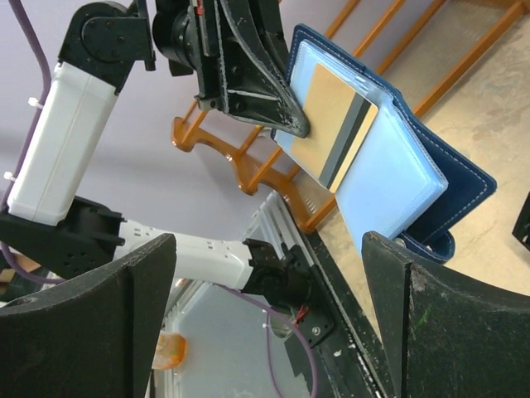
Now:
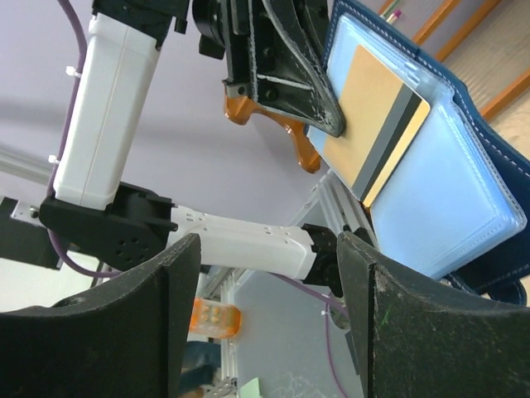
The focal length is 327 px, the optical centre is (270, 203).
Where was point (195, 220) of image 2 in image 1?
[143, 235]
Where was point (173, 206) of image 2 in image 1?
[123, 220]
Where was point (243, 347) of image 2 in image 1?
[188, 375]
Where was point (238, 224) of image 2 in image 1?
[182, 237]
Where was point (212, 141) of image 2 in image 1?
[158, 169]
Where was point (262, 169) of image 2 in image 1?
[205, 196]
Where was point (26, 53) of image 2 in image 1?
out of view
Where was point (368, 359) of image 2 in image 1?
on the gripper
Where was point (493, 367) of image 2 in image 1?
on the gripper
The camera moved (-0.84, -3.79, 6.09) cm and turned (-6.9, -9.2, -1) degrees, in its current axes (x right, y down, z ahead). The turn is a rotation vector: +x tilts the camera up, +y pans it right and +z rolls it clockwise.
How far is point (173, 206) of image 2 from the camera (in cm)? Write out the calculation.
Match in image 1: (123, 220)
Lens distortion: small
Without the rotation = (123, 220) rotated by (6.9, 9.2, 1) degrees = (182, 179)
Shift in y = 179 − 206 = -27 px
Pixels from centre = 179 − 203 = -24 px
Depth = (focal length × move down − pixels from centre × move ahead) / shift = (327 × (-3.79) − (-24) × 6.09) / (-27) = (-1239.33 − (-146.16)) / (-27) = -1093.17 / (-27) = 40.5 cm
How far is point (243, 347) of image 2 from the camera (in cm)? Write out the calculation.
Match in image 1: (188, 375)
Lens distortion: small
Without the rotation = (188, 375) rotated by (6.9, 9.2, 1) degrees = (243, 323)
Shift in y = 323 − 347 = -24 px
Pixels from centre = 323 − 203 = 120 px
Depth = (focal length × move down − pixels from centre × move ahead) / shift = (327 × (-3.79) − 120 × 6.09) / (-24) = (-1239.33 − 730.8) / (-24) = -1970.13 / (-24) = 82.1 cm
